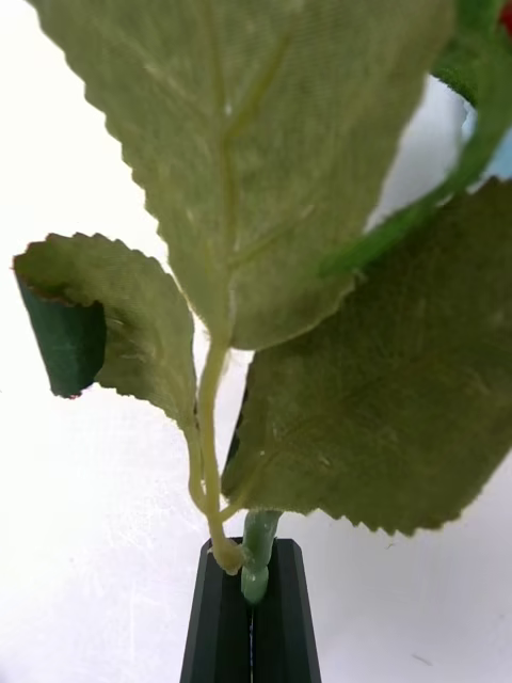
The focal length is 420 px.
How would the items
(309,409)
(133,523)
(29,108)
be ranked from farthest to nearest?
(133,523) → (29,108) → (309,409)

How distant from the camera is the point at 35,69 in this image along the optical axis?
0.17 meters

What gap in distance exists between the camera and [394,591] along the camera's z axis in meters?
0.21

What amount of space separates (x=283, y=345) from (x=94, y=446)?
0.15 m

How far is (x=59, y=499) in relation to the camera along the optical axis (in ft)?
0.65

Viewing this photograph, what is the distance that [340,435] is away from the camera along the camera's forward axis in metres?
0.07

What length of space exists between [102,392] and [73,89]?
12.7 cm

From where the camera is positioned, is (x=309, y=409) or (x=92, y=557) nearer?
(x=309, y=409)

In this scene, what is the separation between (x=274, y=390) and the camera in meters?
0.08

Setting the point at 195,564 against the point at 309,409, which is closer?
the point at 309,409

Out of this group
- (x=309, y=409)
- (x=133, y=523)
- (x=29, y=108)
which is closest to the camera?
(x=309, y=409)

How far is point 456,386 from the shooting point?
2.44 inches

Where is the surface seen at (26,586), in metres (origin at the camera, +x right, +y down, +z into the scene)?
(-0.113, 0.121, 0.204)

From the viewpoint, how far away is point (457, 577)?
20.9 cm

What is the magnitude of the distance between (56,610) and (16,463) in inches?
3.15

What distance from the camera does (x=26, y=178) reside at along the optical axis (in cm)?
17.3

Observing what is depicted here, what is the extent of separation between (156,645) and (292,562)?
6.69 inches

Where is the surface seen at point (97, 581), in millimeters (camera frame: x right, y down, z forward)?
(-77, 119, 205)

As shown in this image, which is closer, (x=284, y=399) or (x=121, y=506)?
(x=284, y=399)

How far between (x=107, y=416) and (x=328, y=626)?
6.10 inches

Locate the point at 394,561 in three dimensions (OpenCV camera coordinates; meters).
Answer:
(0.070, 0.110, 0.207)

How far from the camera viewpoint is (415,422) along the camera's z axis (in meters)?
0.07

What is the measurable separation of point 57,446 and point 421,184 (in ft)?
0.66
